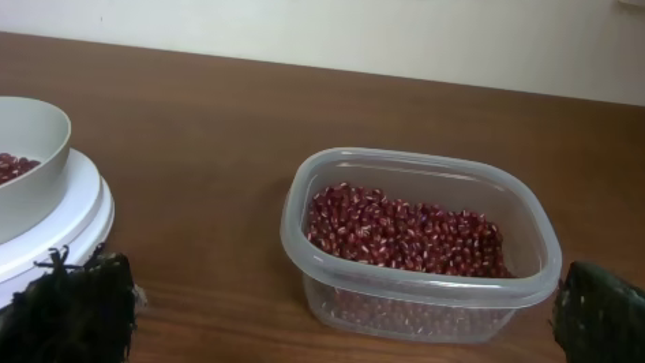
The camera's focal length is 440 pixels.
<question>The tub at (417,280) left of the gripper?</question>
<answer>no</answer>
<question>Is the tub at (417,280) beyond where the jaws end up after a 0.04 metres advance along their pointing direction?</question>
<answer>yes</answer>
